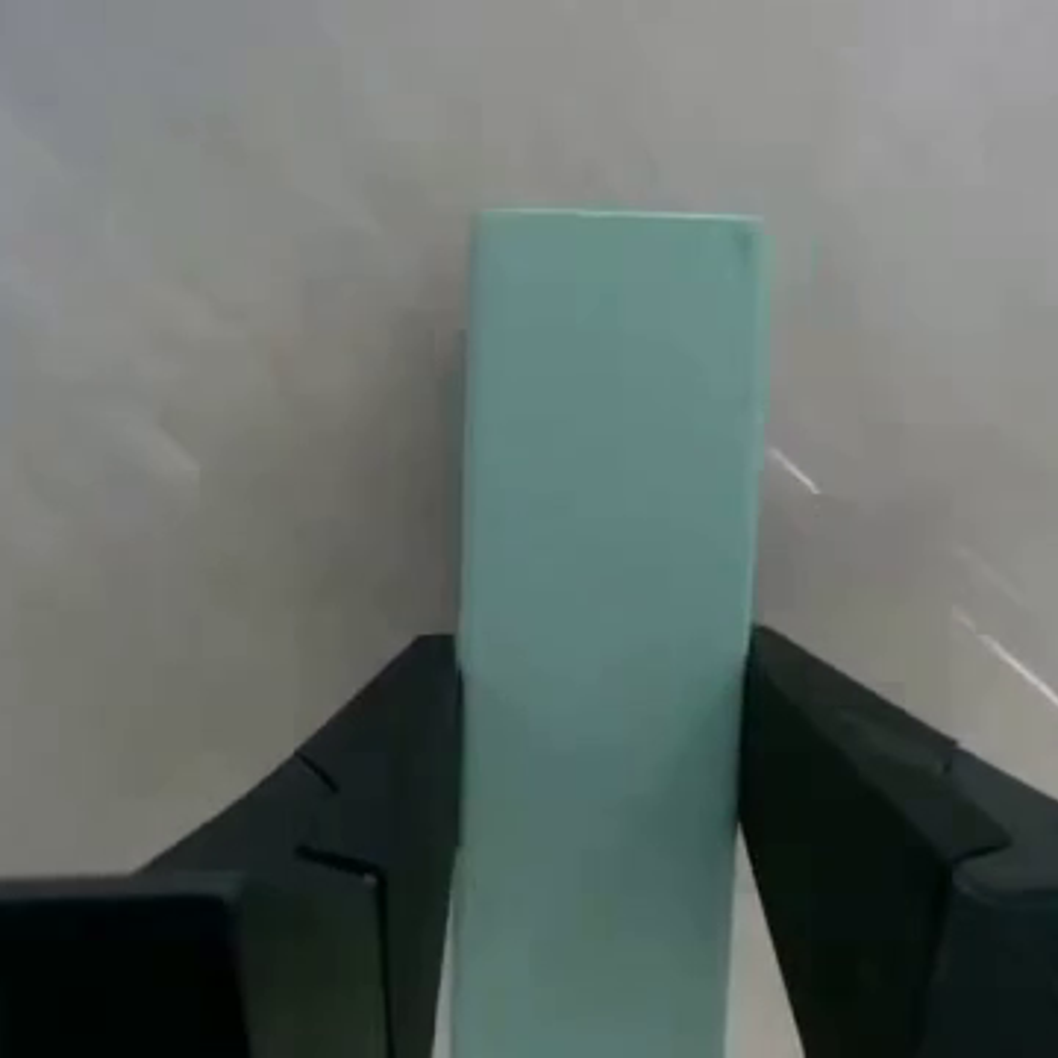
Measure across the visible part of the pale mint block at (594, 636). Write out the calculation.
Real span ≈ 2.9 cm
Edges: (459, 632), (744, 642)
Span in pixels = √((744 - 459)² + (642 - 632)²) = 285 px
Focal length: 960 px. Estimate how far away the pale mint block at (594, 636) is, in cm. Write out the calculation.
Depth = focal length · real span / span in pixels = 960 · 2.9 / 285 = 9.8 cm
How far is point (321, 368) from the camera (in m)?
0.12
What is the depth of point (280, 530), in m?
0.12
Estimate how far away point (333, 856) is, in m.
0.06
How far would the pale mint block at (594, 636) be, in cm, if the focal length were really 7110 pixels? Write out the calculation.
Depth = focal length · real span / span in pixels = 7110 · 2.9 / 285 = 72.3 cm
